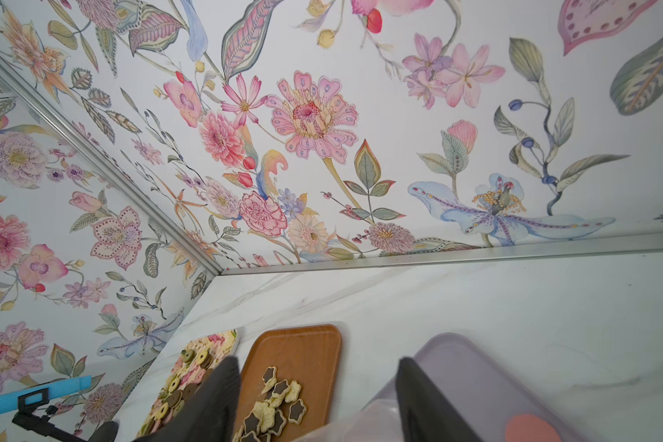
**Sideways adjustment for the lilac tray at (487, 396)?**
right by 4.6 cm

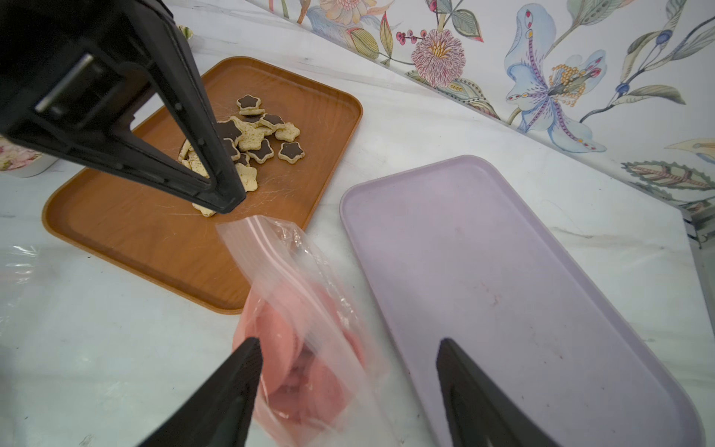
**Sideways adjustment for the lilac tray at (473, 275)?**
right by 12.6 cm

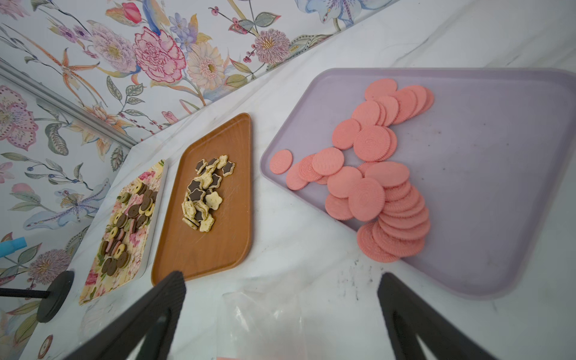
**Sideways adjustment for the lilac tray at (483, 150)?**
right by 19.9 cm

